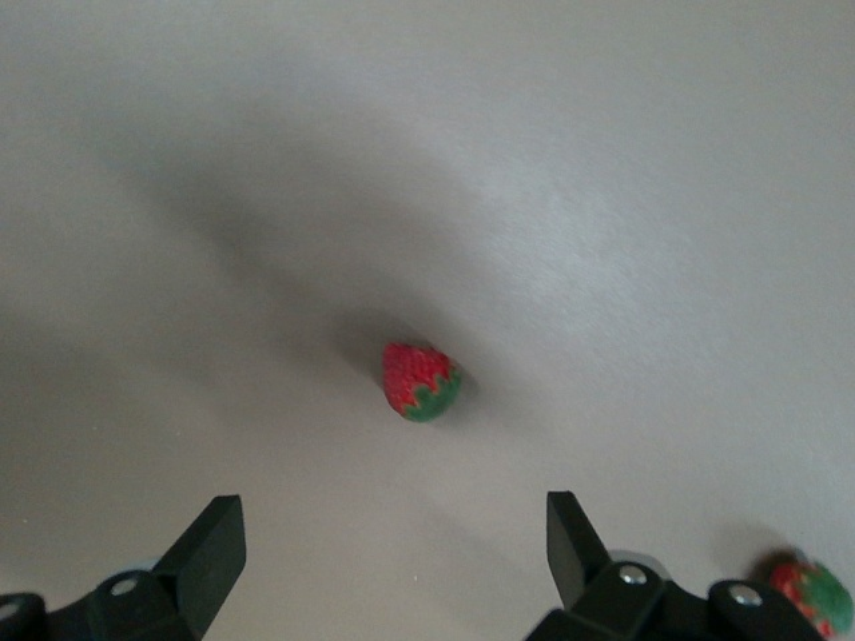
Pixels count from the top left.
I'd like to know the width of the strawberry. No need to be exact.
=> Approximately 0.03 metres
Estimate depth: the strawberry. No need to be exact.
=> Approximately 0.21 metres
